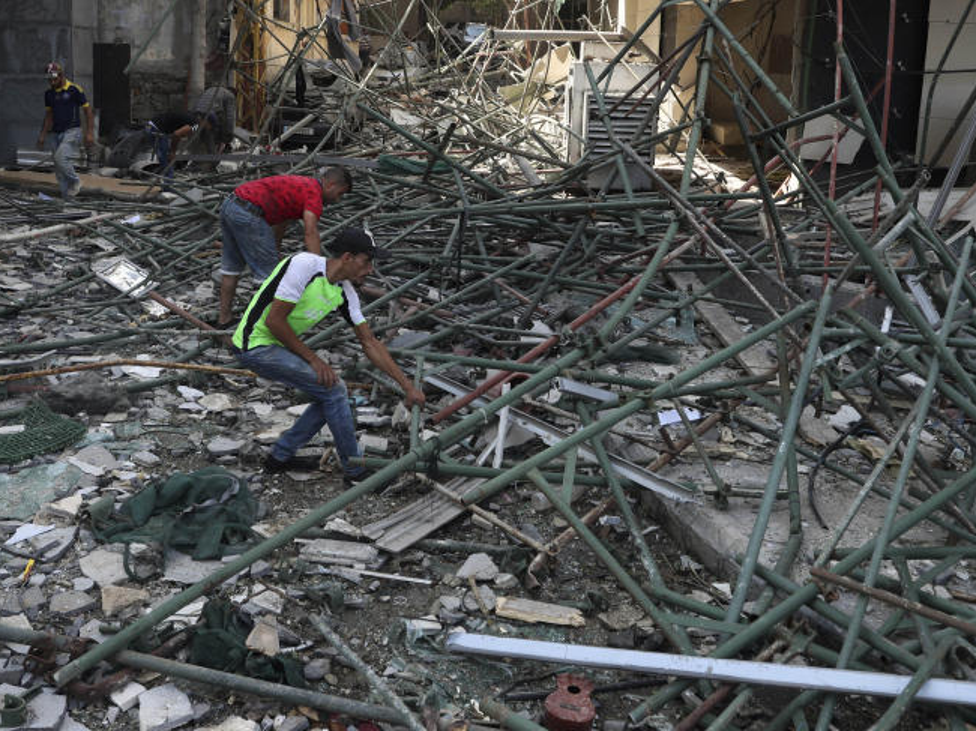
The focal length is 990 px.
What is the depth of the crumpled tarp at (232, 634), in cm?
297.1
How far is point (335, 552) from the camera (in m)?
3.74
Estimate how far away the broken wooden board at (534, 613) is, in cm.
340.4
